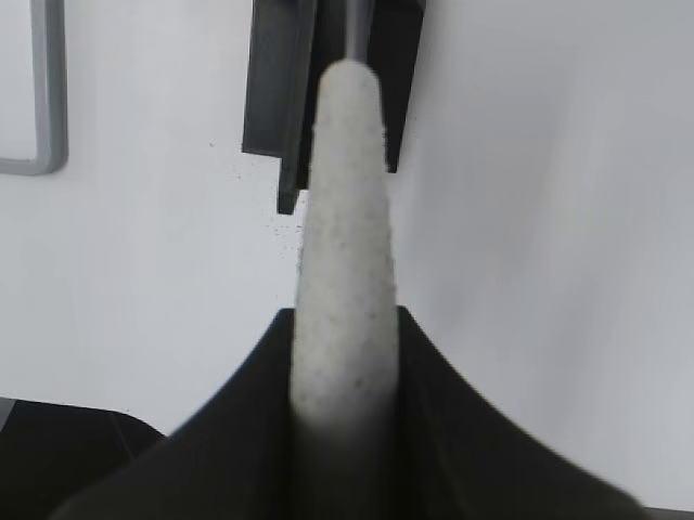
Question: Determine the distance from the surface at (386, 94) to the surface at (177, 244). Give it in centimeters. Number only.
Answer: 13.2

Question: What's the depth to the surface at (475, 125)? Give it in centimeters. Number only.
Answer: 26.4

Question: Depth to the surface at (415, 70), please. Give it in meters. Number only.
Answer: 0.256

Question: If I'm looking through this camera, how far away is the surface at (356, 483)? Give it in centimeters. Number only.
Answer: 8.4

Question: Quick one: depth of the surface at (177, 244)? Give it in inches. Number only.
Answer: 11.0

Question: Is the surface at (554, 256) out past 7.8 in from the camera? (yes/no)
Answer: Yes

